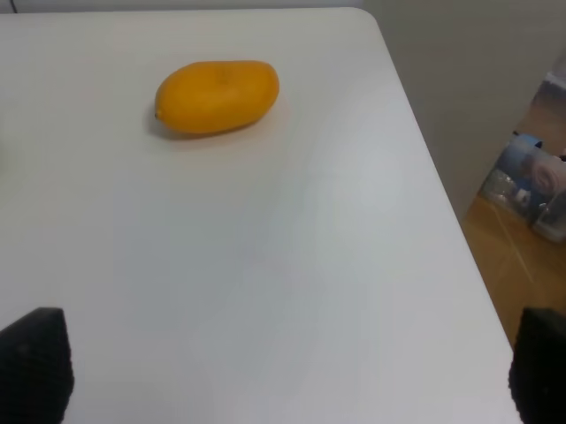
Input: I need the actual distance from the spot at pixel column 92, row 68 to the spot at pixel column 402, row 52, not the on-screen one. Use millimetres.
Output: 433 millimetres
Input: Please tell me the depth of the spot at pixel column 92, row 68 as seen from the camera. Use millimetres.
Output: 559 millimetres
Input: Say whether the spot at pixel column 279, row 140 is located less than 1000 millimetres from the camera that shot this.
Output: yes
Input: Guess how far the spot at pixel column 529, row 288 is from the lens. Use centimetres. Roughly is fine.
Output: 126 centimetres
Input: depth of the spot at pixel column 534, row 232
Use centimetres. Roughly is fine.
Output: 136 centimetres
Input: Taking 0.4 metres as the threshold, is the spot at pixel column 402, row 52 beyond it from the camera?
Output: yes
